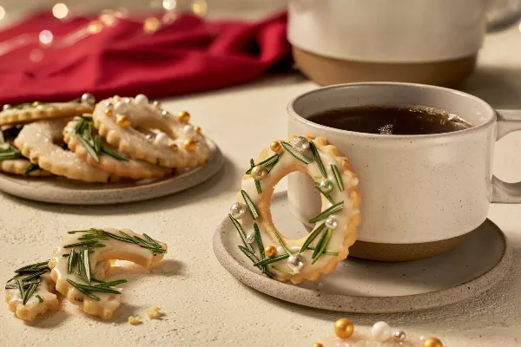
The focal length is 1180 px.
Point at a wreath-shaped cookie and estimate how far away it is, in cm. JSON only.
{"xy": [326, 221], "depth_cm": 59.0}
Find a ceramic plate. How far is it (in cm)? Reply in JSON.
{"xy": [380, 276], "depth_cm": 61.2}
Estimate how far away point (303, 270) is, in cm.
59.0
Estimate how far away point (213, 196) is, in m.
0.775
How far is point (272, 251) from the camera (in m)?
0.602
